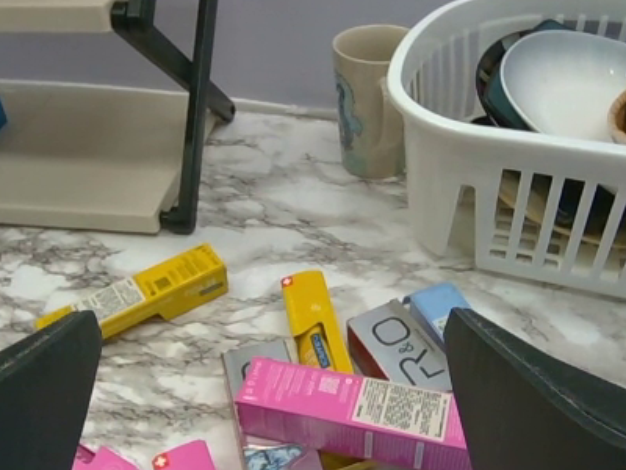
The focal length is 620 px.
the yellow carton at x=190, y=279 ahead of fingertips along the approach axis = 9.1 in
lateral move to align with the pink carton at x=340, y=412 = right 1.4 in
the yellow carton at x=190, y=279 sideways correction = left 3.1 in
